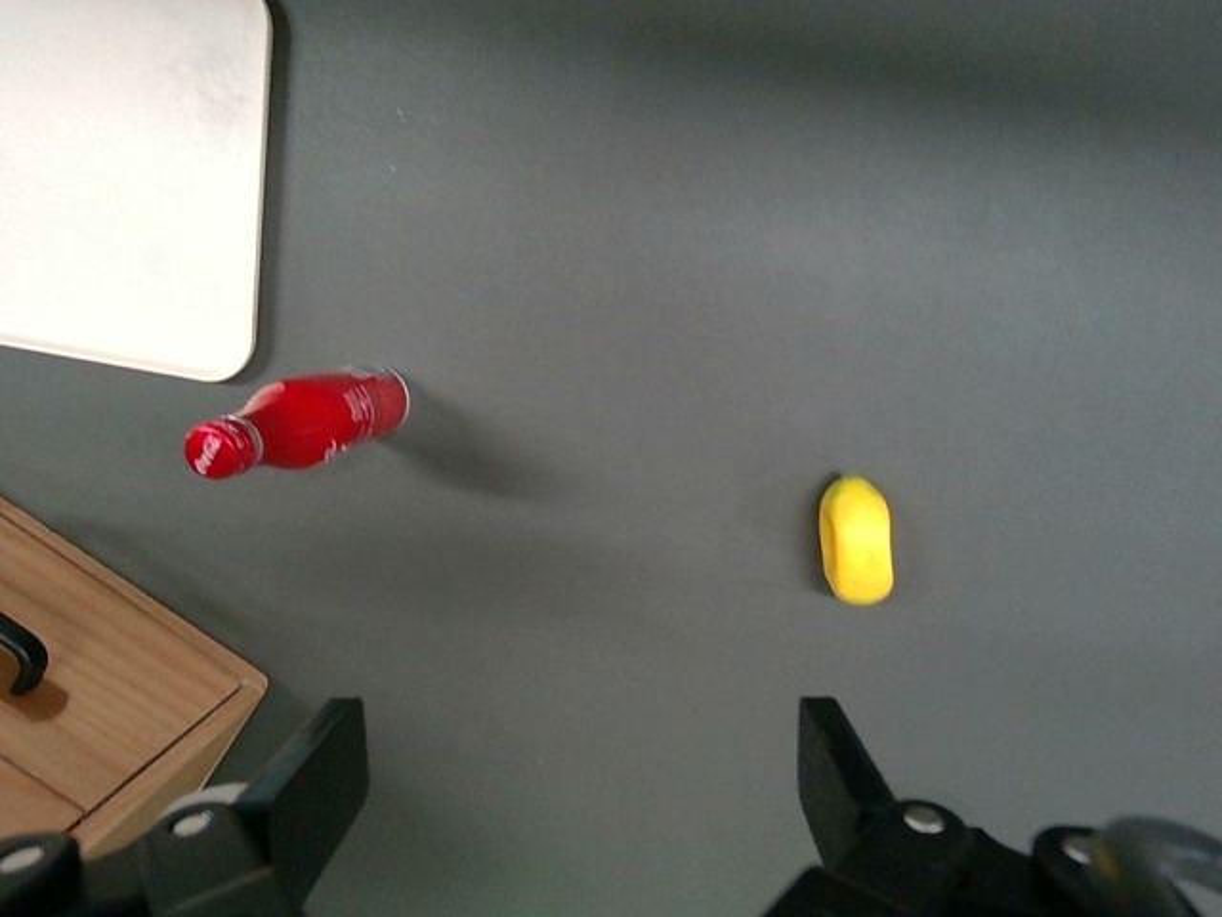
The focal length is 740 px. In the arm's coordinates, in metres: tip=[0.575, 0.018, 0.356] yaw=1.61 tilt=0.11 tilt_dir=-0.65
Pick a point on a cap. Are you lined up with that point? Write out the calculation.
Cap: pixel (222, 447)
Spot straight below the gripper: (643, 427)
Offset right in the picture ≈ -0.188 m
Offset up in the picture ≈ 0.023 m (measured parallel to the ground, though from here the point appears below the landing spot)
Picture right, in the arm's axes = (cos(yaw), sin(yaw)) = (cos(1.61), sin(1.61)) = (-0.039, 0.999)
Picture up, in the arm's axes = (-sin(yaw), cos(yaw)) = (-0.999, -0.039)
Move = offset right · picture right + offset up · picture up = -0.188 · (-0.039, 0.999) + 0.023 · (-0.999, -0.039) = (-0.016, -0.189) m
Target = tip + move = (0.575, 0.018) + (-0.016, -0.189) = (0.559, -0.171) m
Distance to move = √((-0.016)² + (-0.189)²) = 0.190 m
Lined up (within 0.02 m)? 0.190 ≥ 0.02, so no
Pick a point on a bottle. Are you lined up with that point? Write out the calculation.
Bottle: pixel (298, 421)
Spot straight below the gripper: (643, 427)
Offset right in the picture ≈ -0.177 m
Offset up in the picture ≈ 0.027 m
Picture right, in the arm's axes = (cos(yaw), sin(yaw)) = (cos(1.61), sin(1.61)) = (-0.039, 0.999)
Picture up, in the arm's axes = (-sin(yaw), cos(yaw)) = (-0.999, -0.039)
Move = offset right · picture right + offset up · picture up = -0.177 · (-0.039, 0.999) + 0.027 · (-0.999, -0.039) = (-0.020, -0.178) m
Target = tip + move = (0.575, 0.018) + (-0.020, -0.178) = (0.555, -0.160) m
Distance to move = √((-0.020)² + (-0.178)²) = 0.179 m
Lined up (within 0.02 m)? 0.179 ≥ 0.02, so no
